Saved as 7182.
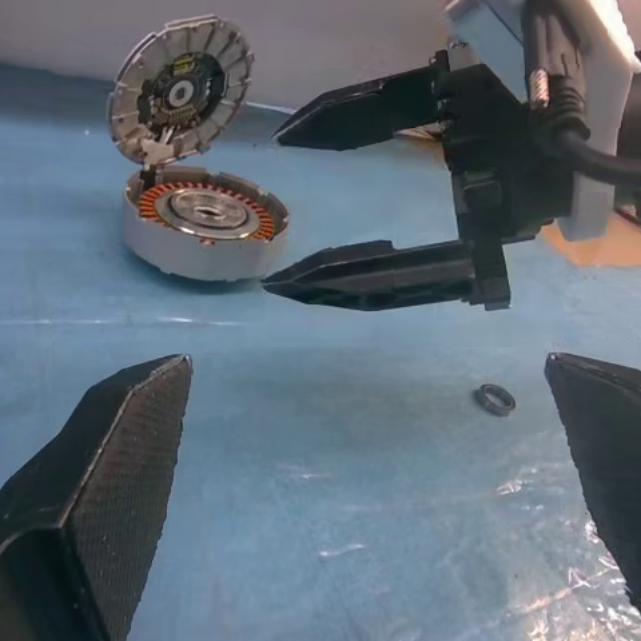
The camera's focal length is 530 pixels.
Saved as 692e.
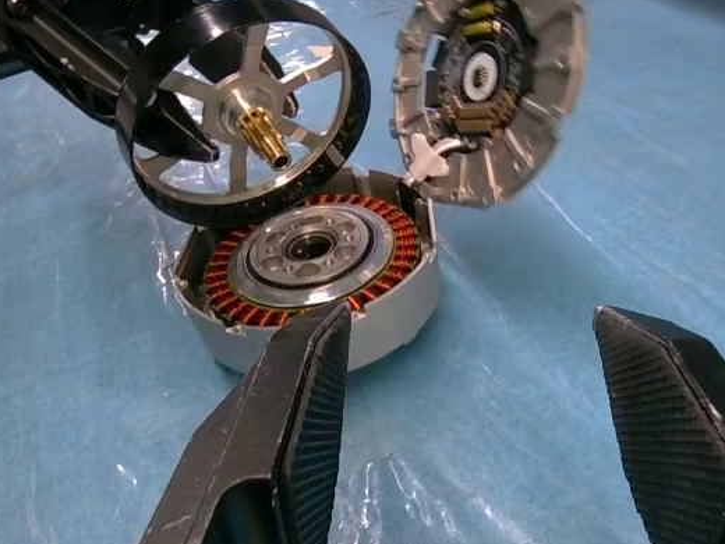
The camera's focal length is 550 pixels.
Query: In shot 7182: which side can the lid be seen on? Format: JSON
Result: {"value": "left"}
